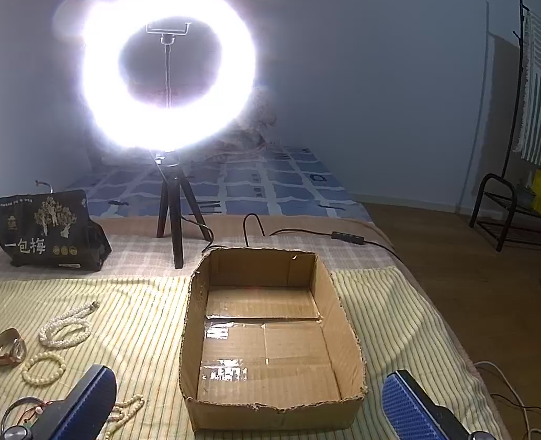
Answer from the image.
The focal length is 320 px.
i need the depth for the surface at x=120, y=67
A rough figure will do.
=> approx. 44 centimetres
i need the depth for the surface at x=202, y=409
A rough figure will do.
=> approx. 23 centimetres
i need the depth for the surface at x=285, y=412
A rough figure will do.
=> approx. 23 centimetres
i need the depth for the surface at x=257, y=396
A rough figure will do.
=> approx. 29 centimetres
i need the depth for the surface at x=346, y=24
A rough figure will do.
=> approx. 154 centimetres
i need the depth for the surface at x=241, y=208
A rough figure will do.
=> approx. 84 centimetres
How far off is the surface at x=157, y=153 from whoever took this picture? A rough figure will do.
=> approx. 53 centimetres
